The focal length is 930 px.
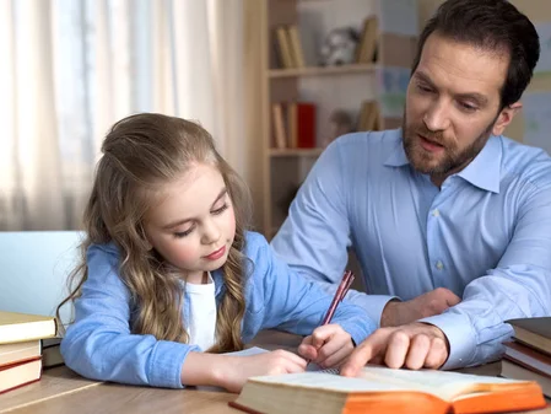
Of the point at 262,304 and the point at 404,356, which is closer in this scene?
the point at 404,356

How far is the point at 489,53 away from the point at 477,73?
0.05 m

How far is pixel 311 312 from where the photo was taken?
1518mm

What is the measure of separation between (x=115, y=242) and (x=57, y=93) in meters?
2.37

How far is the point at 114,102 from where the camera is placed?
3885 mm

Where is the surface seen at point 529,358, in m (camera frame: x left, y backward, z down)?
(-0.31, -1.13, 0.18)

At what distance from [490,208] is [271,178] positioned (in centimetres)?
313

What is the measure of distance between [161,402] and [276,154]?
12.8 ft

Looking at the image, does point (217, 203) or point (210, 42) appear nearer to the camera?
point (217, 203)

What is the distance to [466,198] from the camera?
193cm

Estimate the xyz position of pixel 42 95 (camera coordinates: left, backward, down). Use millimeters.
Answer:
(890, -3521, -426)

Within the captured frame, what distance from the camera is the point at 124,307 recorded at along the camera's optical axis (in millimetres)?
1319

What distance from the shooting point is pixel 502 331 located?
55.3 inches

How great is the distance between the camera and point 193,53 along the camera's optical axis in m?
4.46

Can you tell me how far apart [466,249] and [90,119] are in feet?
7.26

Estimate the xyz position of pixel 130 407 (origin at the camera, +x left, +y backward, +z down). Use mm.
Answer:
(166, -1061, 230)

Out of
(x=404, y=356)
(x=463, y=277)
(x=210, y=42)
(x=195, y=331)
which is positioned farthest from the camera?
(x=210, y=42)

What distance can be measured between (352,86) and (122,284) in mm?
3785

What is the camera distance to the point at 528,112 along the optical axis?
4325 mm

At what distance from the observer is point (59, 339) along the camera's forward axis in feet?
4.46

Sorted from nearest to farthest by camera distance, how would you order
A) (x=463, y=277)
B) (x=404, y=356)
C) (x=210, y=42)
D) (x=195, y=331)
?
(x=404, y=356), (x=195, y=331), (x=463, y=277), (x=210, y=42)

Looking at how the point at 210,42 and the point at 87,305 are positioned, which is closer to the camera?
the point at 87,305

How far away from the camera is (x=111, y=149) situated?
1.40m
